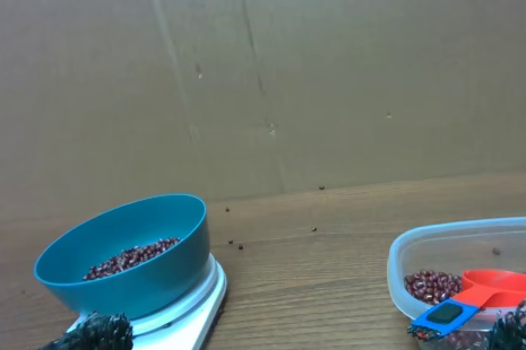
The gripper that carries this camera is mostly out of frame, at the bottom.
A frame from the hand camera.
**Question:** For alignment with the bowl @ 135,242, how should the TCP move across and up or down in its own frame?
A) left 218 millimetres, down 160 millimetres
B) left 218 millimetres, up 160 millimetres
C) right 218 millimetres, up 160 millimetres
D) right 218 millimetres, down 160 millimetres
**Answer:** A

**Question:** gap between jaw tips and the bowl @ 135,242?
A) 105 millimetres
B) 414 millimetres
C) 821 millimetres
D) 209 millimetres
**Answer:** B

